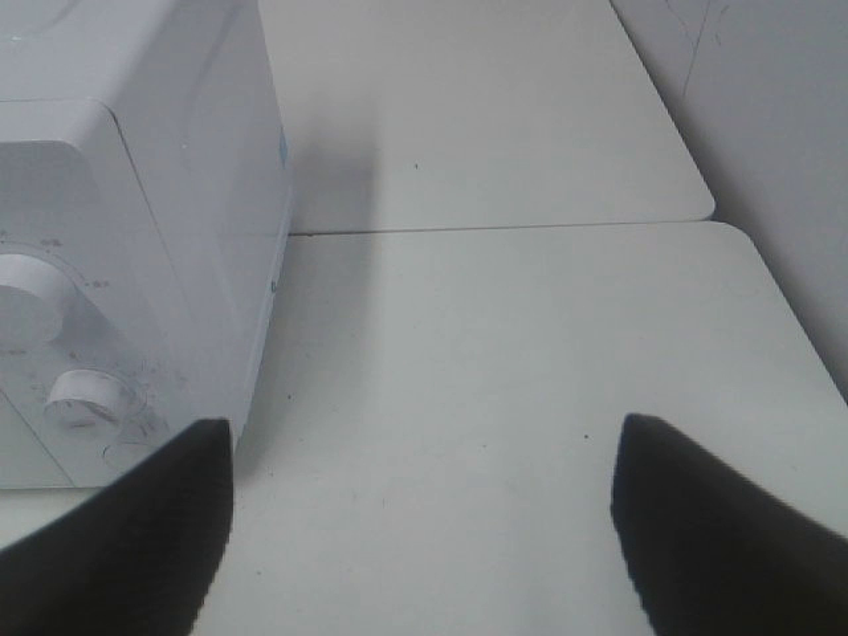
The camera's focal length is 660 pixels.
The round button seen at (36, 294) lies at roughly 267 mm from the camera.
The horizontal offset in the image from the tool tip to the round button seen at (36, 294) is 152 mm left.
